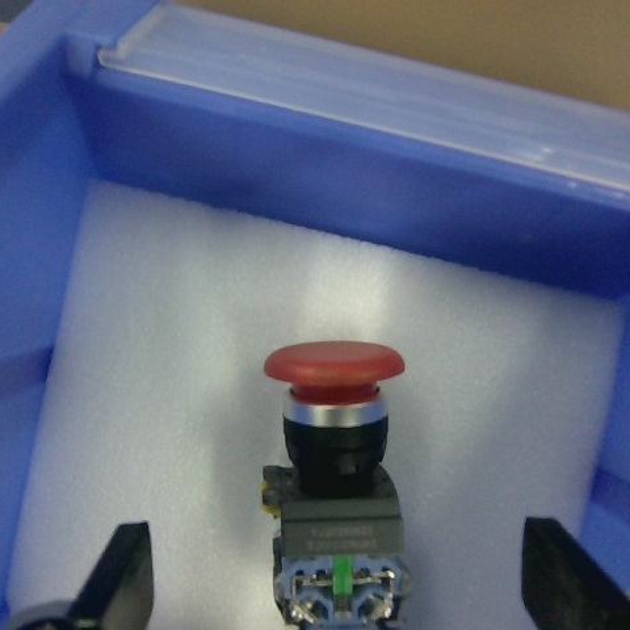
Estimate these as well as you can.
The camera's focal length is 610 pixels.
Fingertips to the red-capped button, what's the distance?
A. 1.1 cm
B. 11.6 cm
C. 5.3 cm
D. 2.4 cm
C. 5.3 cm

